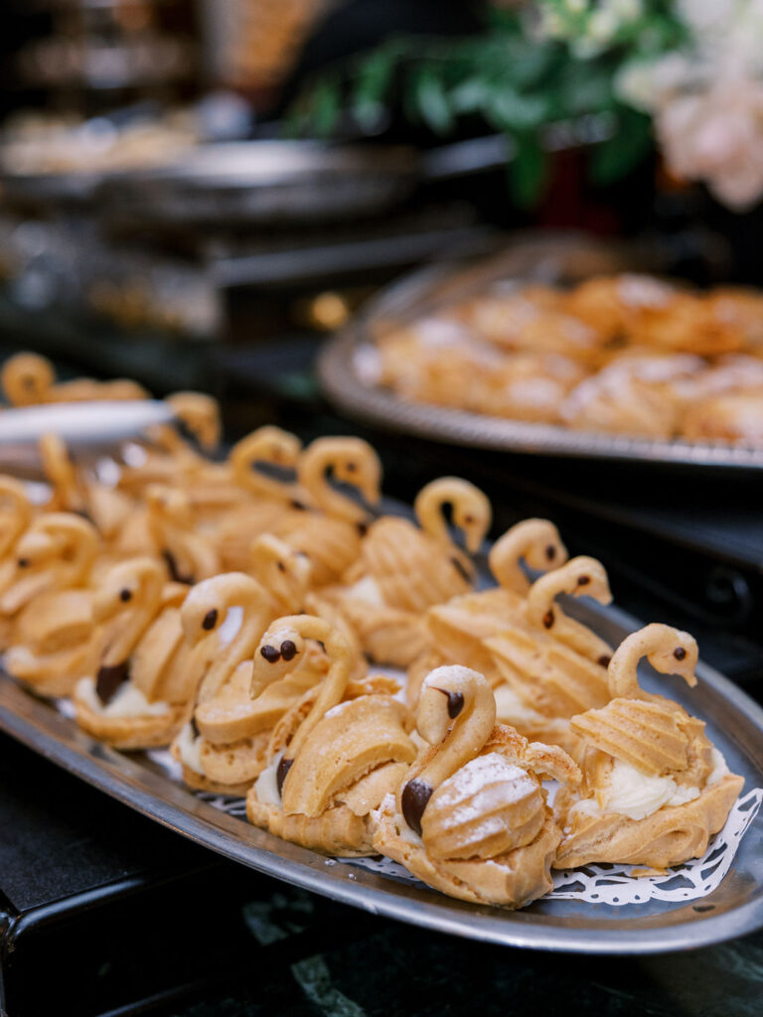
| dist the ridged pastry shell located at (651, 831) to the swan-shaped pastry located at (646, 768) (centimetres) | 2.1 |
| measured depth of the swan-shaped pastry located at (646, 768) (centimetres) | 54.6 |
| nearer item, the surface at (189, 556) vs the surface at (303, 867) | surface at (303, 867) |
